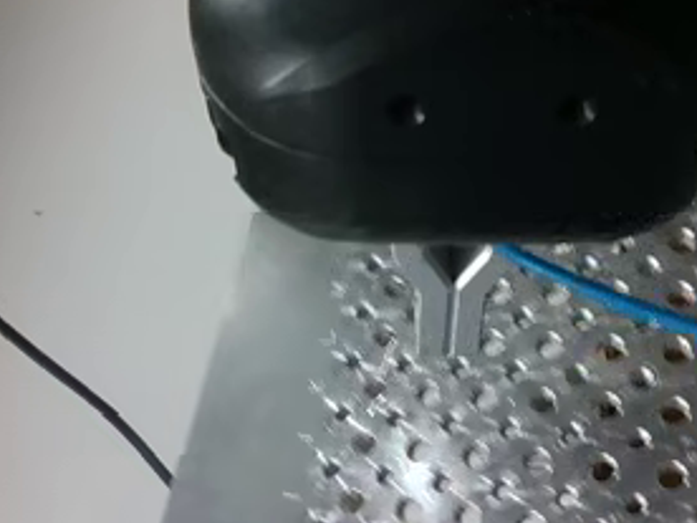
[INFO] Euclidean distance the point at (402, 471) to the point at (274, 375) (mm): 64
[INFO] the point at (390, 476) → the point at (541, 281) length (mm): 86
[INFO] range delta the point at (274, 375) minus the point at (647, 473) (mm): 64
[INFO] d(the point at (223, 501), the point at (347, 456)) (mm): 49
[INFO] the point at (223, 501) camera depth (mm): 276
[INFO] the point at (402, 471) depth value (mm): 258
[INFO] the point at (541, 281) camera distance (mm): 270
